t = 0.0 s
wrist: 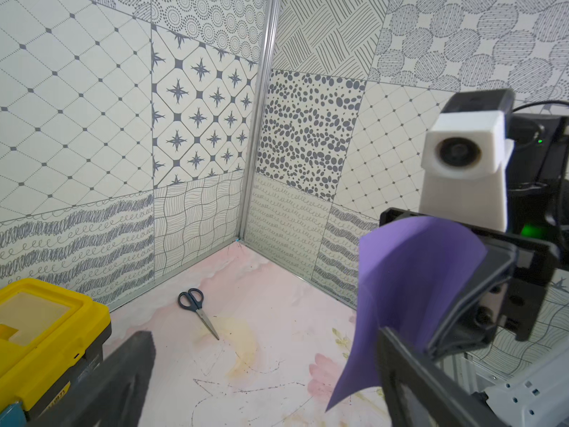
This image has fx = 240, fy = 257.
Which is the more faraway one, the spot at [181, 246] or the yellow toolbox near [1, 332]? The spot at [181, 246]
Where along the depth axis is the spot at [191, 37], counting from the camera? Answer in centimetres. 55.2 cm
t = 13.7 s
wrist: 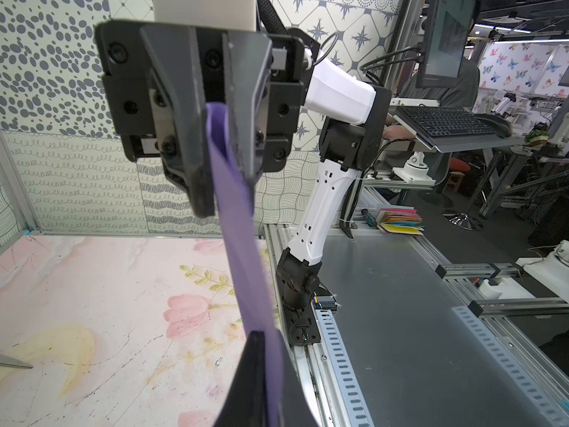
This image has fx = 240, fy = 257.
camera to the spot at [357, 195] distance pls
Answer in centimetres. 82.2 cm
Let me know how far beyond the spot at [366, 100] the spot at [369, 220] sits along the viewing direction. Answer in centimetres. 57.9 cm
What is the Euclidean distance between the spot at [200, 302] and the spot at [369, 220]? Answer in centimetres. 67.3 cm
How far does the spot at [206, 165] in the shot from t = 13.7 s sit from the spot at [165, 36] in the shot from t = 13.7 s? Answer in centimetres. 6.5 cm
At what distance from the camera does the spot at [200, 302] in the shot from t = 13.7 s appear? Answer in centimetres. 56.1 cm
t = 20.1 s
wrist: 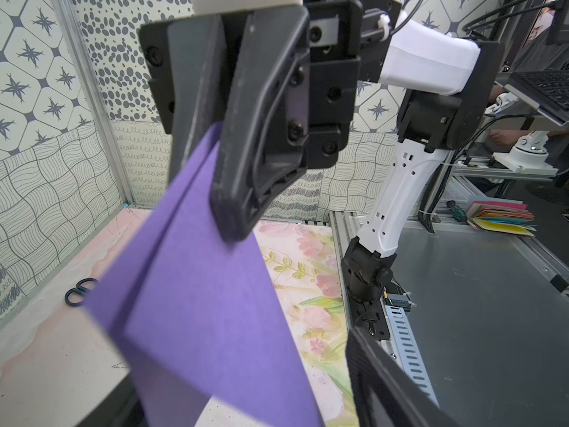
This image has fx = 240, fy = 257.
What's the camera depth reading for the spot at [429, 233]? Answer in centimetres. 76.8 cm
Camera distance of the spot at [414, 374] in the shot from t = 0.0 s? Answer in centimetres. 7.9 cm
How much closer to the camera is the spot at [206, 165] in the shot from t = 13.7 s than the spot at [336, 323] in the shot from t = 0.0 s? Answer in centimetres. 64.8 cm
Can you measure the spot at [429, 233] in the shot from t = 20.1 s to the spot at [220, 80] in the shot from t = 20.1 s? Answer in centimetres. 83.1 cm
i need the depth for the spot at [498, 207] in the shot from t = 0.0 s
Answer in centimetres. 16.5 cm
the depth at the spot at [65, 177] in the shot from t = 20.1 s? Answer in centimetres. 60.7 cm
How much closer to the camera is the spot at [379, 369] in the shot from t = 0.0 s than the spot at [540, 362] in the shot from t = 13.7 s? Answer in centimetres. 48.0 cm
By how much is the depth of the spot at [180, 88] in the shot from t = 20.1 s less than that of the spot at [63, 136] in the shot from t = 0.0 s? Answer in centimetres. 32.5 cm
